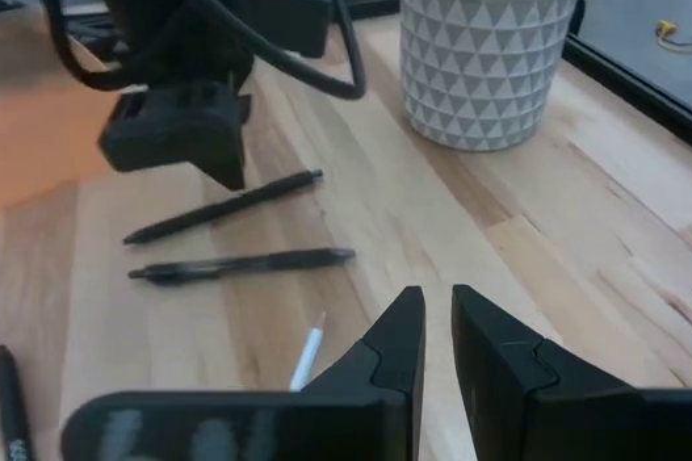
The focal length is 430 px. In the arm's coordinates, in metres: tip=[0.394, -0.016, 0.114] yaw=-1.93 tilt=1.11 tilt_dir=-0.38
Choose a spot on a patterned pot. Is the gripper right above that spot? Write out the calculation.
Patterned pot: pixel (481, 41)
Spot straight below the gripper: (408, 450)
Error right in the image ~ 0.047 m
Error up in the image ~ 0.232 m
Image right, in the arm's axes = (cos(yaw), sin(yaw)) = (cos(-1.93), sin(-1.93)) = (-0.352, -0.936)
Image up, in the arm's axes = (-sin(yaw), cos(yaw)) = (0.936, -0.352)
Move = error right * image right + error up * image up = 0.047 * (-0.352, -0.936) + 0.232 * (0.936, -0.352) = (0.201, -0.126) m
Goal = tip + move = (0.394, -0.016) + (0.201, -0.126) = (0.595, -0.142) m
Distance to move = sqrt(0.201**2 + (-0.126)**2) = 0.237 m
Lined up (within 0.02 m)? 0.237 >= 0.02, so no
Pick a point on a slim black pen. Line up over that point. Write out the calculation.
Slim black pen: pixel (168, 272)
Spot straight below the gripper: (408, 450)
Error right in the image ~ -0.151 m
Error up in the image ~ 0.099 m
Image right, in the arm's axes = (cos(yaw), sin(yaw)) = (cos(-1.93), sin(-1.93)) = (-0.352, -0.936)
Image up, in the arm's axes = (-sin(yaw), cos(yaw)) = (0.936, -0.352)
Move = error right * image right + error up * image up = -0.151 * (-0.352, -0.936) + 0.099 * (0.936, -0.352) = (0.146, 0.106) m
Goal = tip + move = (0.394, -0.016) + (0.146, 0.106) = (0.540, 0.090) m
Distance to move = sqrt(0.146**2 + 0.106**2) = 0.180 m
Lined up already (within 0.02 m)? 0.180 >= 0.02, so no
